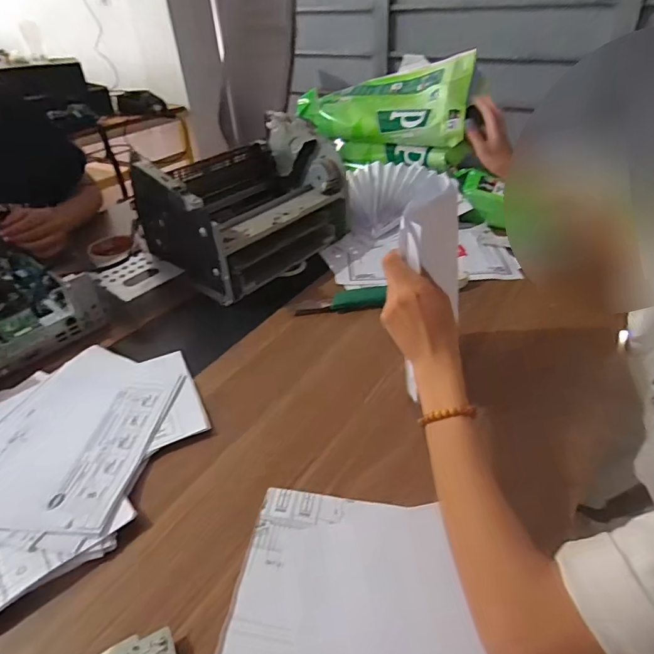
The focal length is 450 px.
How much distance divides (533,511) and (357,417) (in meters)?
0.329

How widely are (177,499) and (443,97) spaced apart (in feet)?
2.984

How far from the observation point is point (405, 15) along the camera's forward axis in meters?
1.791

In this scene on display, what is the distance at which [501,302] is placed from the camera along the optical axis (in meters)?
0.697

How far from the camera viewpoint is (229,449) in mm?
479

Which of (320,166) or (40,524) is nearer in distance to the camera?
(40,524)

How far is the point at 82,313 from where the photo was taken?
630 mm

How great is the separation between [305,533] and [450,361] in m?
0.202

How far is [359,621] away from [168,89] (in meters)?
2.239

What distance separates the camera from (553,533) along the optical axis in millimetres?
611

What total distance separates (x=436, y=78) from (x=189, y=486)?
1.016 meters

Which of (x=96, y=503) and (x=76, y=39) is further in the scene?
(x=76, y=39)

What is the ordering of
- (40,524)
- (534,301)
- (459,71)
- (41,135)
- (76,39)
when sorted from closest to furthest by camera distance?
(40,524) → (534,301) → (459,71) → (41,135) → (76,39)

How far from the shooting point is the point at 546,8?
61.50 inches

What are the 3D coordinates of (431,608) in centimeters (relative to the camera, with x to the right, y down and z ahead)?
(8.2, 22.0, 35.3)

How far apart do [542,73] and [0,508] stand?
1.980 meters

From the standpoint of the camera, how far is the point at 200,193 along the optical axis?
2.602 feet

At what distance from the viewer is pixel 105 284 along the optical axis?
2.254 ft

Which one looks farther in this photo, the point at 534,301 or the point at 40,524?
the point at 534,301

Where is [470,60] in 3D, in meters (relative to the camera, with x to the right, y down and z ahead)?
(0.323, -0.599, 1.014)

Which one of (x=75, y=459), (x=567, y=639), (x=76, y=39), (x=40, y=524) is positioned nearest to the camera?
(x=567, y=639)

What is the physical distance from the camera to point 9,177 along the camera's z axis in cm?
160.1

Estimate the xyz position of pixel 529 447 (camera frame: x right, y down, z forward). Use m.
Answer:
(0.291, 0.173, 0.647)
